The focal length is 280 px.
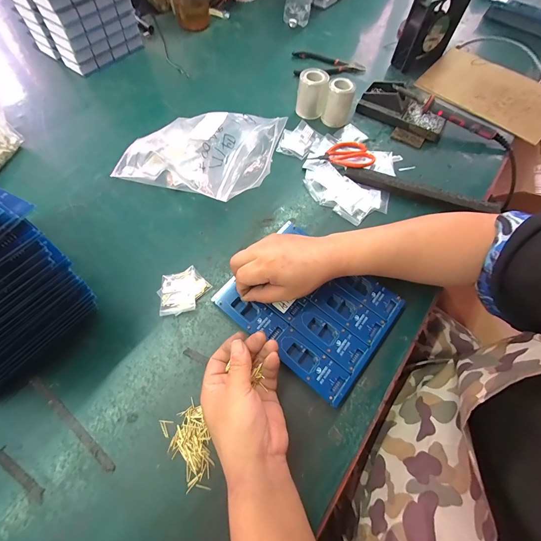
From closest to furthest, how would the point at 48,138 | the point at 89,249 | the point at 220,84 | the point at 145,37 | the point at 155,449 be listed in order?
the point at 155,449
the point at 89,249
the point at 48,138
the point at 220,84
the point at 145,37

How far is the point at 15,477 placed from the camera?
0.278m

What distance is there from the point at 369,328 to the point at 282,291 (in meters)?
0.124

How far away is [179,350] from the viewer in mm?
343

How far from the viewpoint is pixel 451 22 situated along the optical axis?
587 millimetres

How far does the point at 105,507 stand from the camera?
273 millimetres

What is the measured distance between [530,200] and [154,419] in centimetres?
125.9

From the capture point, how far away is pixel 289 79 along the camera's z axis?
1.934 feet

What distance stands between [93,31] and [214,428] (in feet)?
2.434

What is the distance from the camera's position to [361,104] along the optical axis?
550 millimetres

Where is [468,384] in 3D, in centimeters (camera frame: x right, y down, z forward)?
(16.7, 9.6, 24.3)

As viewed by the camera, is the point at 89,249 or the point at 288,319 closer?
the point at 288,319

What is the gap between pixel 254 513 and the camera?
222 mm

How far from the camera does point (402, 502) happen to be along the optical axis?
0.249 meters

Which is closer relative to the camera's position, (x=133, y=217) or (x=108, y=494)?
(x=108, y=494)

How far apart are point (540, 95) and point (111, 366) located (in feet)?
2.840

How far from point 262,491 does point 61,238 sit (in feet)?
1.340

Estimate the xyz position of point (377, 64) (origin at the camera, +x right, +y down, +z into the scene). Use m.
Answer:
(0.245, -0.473, 0.655)

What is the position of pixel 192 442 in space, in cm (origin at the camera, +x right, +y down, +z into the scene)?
(-8.3, 18.3, 29.9)

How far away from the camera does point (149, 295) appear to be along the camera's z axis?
0.372 meters

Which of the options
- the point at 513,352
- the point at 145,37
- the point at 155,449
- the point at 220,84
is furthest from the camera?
the point at 145,37

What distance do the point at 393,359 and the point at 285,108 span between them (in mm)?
489

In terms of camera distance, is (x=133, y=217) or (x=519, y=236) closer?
(x=519, y=236)
